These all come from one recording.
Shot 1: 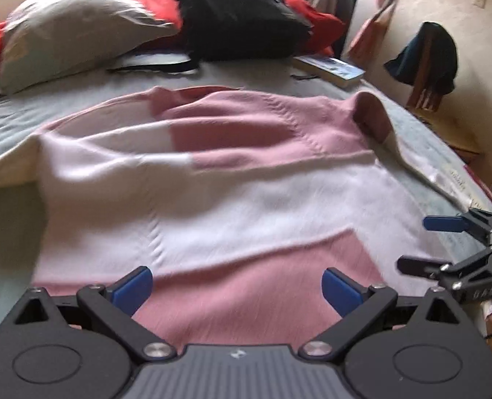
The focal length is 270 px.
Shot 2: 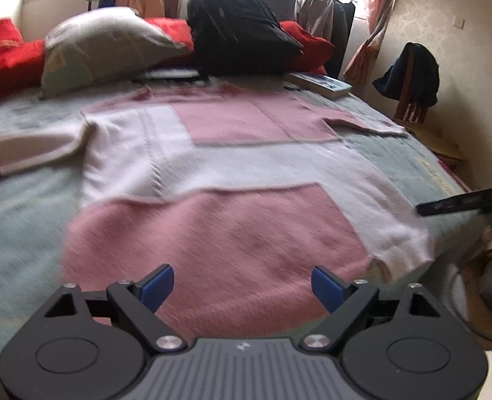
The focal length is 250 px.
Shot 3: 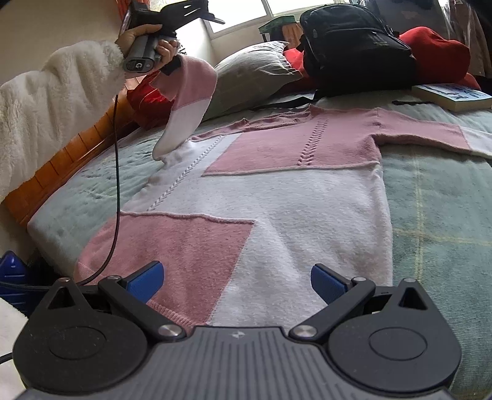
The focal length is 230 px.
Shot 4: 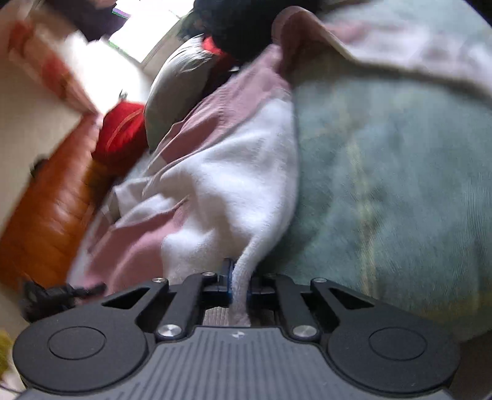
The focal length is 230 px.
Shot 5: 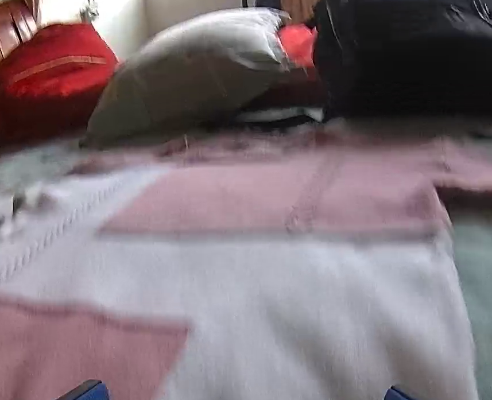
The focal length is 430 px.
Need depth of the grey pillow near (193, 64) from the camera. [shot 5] 31.3 inches
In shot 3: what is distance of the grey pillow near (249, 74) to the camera 27.4 inches
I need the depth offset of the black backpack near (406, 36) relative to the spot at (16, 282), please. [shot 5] 10.9 inches
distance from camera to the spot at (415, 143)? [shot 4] 4.1 inches
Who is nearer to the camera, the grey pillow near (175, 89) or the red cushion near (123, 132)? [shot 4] The grey pillow
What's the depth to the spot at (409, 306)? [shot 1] 3.2 inches
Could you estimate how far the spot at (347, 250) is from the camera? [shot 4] 4.3 inches
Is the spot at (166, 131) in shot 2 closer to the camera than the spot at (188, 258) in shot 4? No
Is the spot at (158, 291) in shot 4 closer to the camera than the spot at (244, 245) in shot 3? Yes
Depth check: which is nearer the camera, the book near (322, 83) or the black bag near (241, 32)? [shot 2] The black bag
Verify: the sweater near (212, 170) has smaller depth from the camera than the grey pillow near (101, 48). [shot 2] Yes
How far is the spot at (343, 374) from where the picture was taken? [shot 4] 1.6 inches
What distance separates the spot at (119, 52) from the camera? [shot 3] 9.1 inches
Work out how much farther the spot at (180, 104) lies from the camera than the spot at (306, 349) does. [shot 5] 23.2 inches
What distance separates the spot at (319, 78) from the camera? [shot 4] 8.4 inches
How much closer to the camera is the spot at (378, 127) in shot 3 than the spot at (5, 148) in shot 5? 29.0 inches
